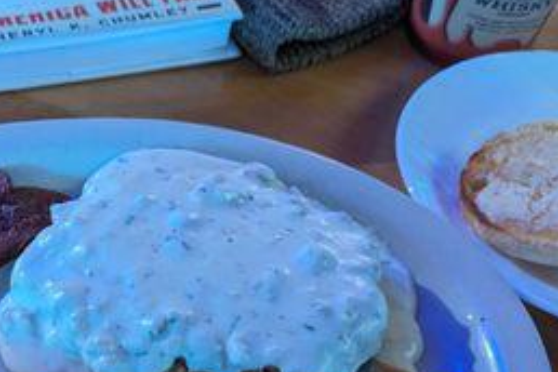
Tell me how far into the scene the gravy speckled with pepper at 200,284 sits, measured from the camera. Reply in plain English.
The depth is 44.4 cm.
